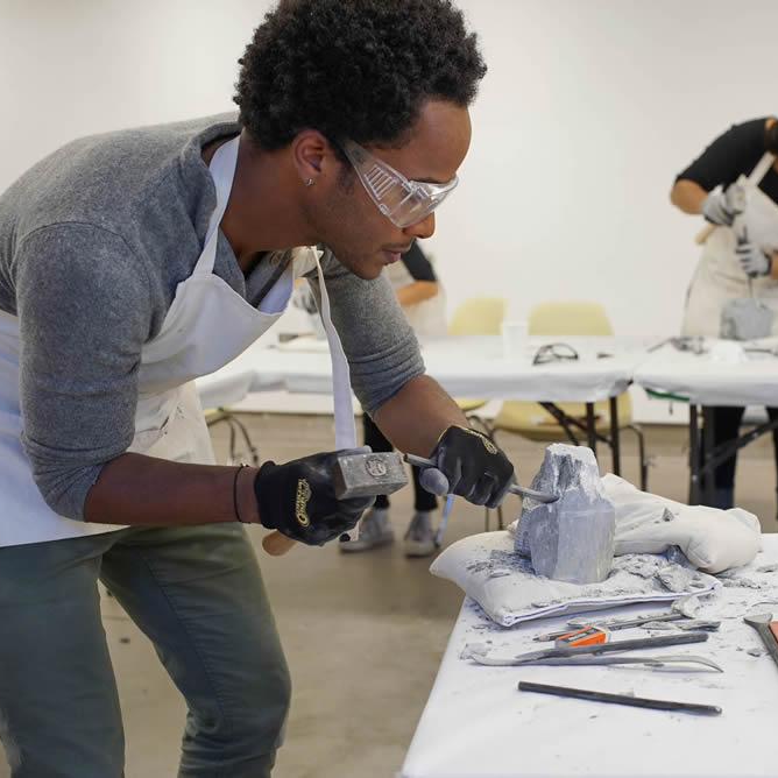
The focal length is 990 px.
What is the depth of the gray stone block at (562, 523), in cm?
137.4
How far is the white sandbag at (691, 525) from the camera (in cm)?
145.3
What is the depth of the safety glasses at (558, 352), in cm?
325.6
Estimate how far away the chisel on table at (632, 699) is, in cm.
106.6
